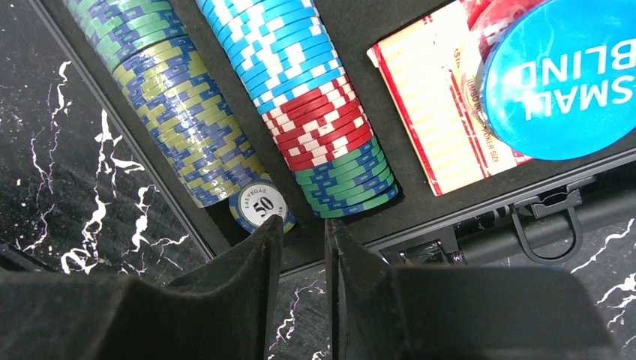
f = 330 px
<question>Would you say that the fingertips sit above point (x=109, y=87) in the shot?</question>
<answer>No.</answer>
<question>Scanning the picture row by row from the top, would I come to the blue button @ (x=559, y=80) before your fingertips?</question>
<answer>Yes.</answer>
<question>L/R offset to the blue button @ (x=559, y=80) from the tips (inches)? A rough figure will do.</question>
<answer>3 inches to the right, roughly.</answer>
